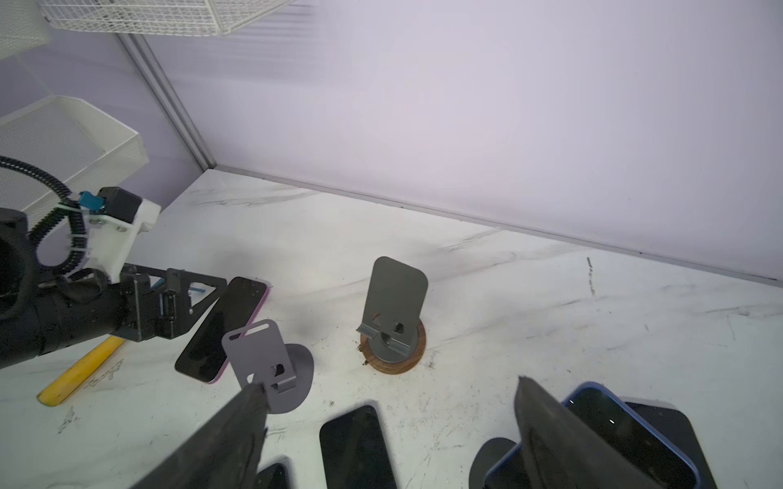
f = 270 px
Input: Would you need to subtract from the blue phone's x-coordinate to reach the centre's x? Format: JSON
Output: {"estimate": "yes"}
Input: Sorting the image centre and the blue phone by x ascending, which comes first, the object or the centre? Format: JSON
Output: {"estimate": "the centre"}
